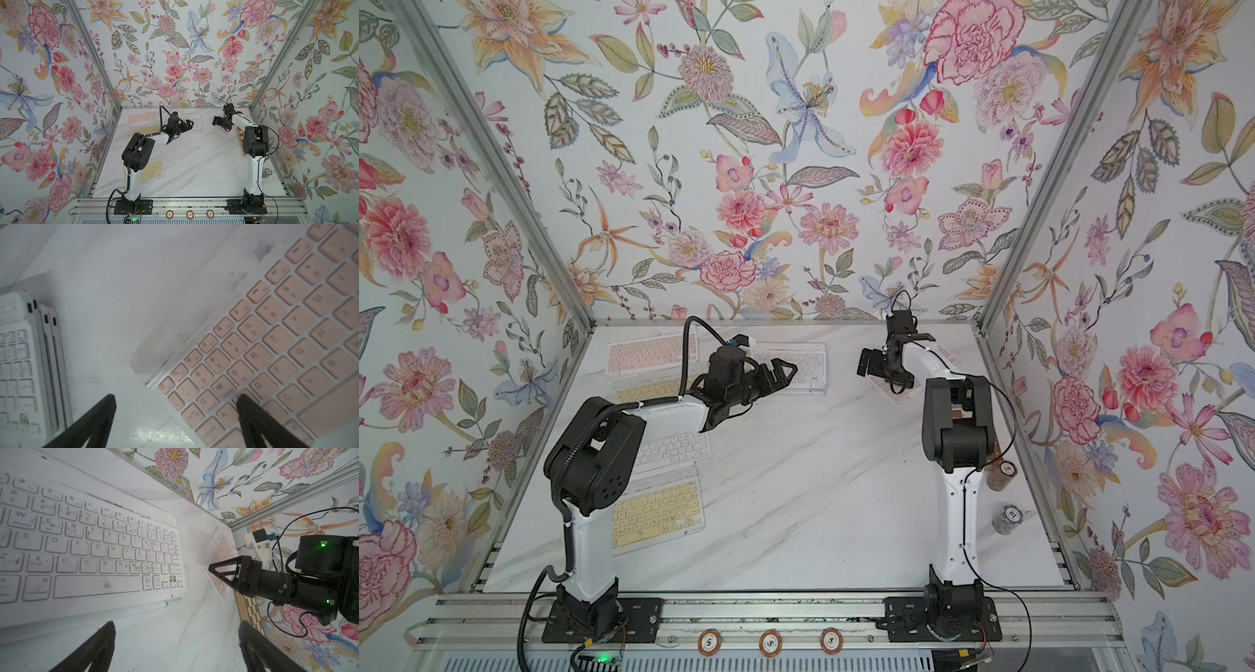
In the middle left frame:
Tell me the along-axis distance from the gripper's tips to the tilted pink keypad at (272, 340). 16 millimetres
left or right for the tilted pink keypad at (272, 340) Right
